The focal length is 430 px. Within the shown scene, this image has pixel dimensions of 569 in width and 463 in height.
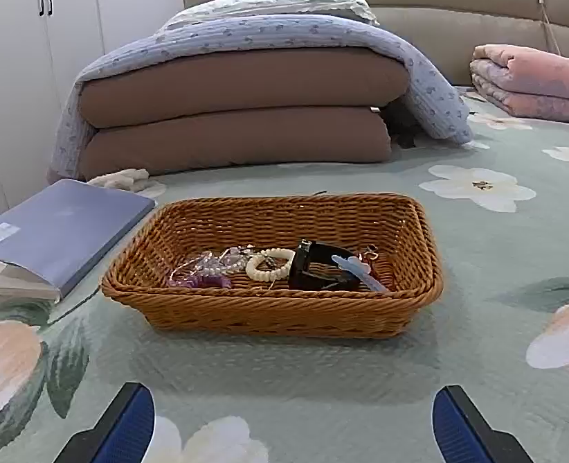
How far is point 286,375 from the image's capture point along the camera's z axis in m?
0.312

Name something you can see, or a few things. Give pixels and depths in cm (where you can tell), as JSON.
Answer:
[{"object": "black clip", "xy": [322, 269], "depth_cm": 38.3}, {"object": "brown wicker basket", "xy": [271, 314], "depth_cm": 32.3}, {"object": "book", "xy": [59, 231], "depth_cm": 51.5}, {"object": "pink blanket", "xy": [561, 89], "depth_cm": 107.4}, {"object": "cream bead bracelet", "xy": [268, 265]}]

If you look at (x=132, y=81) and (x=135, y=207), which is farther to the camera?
(x=132, y=81)

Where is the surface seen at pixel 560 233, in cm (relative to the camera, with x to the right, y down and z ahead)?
(36.1, -0.7, 47.6)

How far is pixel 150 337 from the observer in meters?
0.365

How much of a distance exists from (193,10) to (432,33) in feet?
3.096

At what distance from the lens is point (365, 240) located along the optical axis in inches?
17.70

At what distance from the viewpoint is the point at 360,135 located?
29.23 inches

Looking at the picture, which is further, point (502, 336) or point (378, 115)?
point (378, 115)

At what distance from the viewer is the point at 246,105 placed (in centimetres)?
74.7

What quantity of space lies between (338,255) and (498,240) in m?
0.224

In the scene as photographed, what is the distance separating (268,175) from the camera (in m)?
0.724

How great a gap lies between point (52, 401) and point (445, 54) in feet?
5.763

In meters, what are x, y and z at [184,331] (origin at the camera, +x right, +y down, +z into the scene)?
(-0.091, 0.089, 0.369)

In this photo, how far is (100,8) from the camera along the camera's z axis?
1.813 meters

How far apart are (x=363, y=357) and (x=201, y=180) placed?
0.499 metres

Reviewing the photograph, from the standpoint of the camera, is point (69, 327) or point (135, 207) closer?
point (69, 327)

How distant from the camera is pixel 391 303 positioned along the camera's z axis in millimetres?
288
